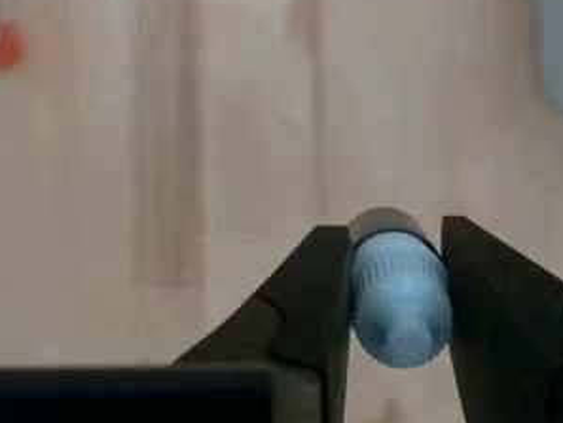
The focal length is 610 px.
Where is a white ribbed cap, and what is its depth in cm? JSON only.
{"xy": [400, 296], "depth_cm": 8.5}
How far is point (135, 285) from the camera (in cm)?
23.2
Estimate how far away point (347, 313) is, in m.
0.09
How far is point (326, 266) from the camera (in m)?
0.08
